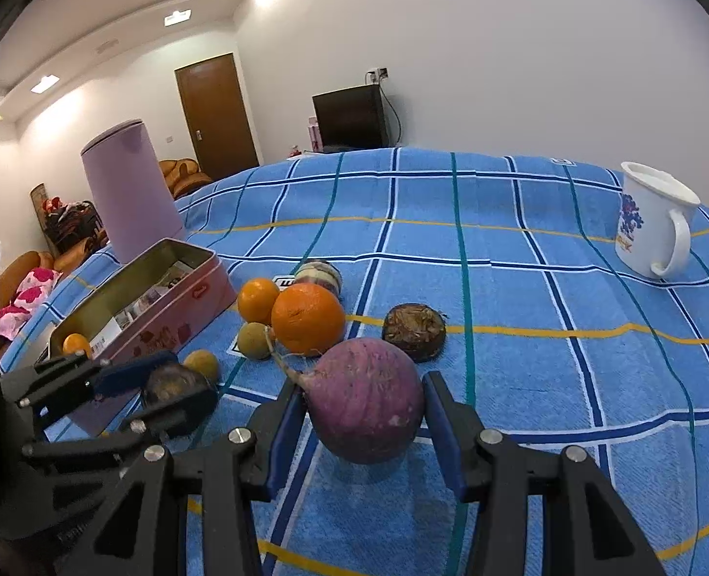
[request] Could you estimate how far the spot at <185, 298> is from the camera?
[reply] 21.7 cm
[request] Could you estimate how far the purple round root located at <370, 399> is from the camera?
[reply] 9.3 cm
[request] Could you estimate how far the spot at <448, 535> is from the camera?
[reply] 9.0 cm
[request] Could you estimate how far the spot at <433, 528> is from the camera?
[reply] 9.4 cm
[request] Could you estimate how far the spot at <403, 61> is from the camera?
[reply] 132.4 cm
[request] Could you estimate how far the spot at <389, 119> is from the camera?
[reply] 165.5 cm
